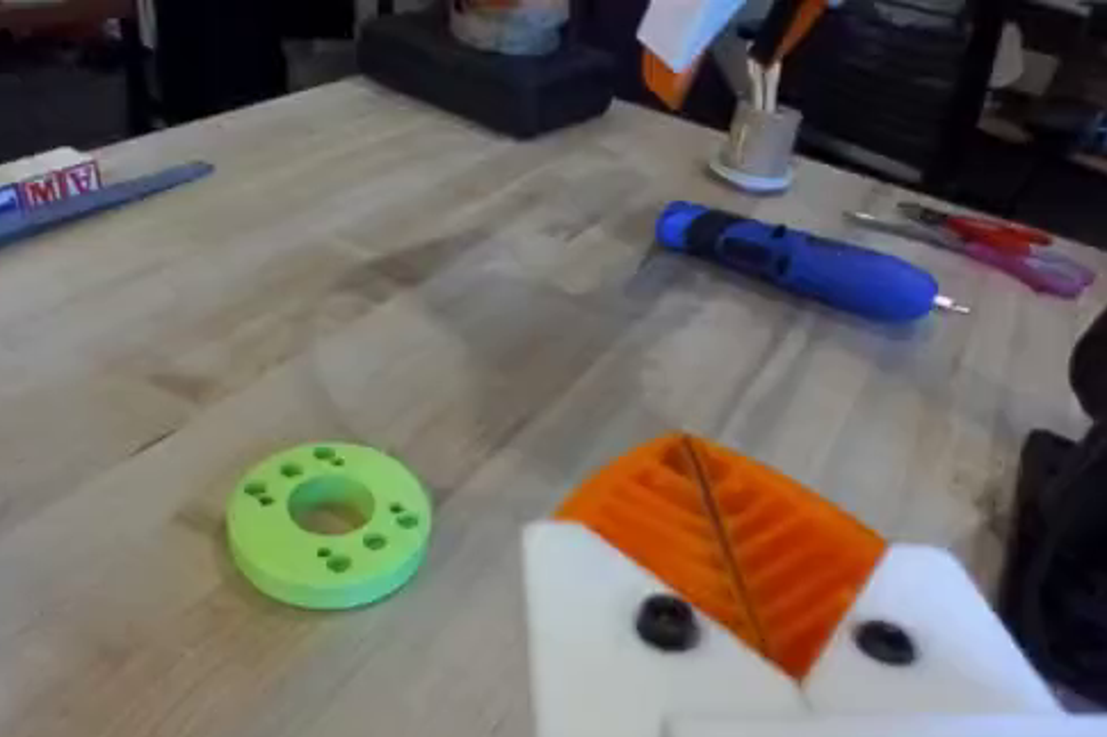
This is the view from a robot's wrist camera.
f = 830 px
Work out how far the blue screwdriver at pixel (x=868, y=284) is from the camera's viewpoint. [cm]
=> 59.2
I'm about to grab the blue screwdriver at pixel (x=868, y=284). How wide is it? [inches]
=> 1.7
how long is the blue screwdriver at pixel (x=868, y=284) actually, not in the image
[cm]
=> 23.9
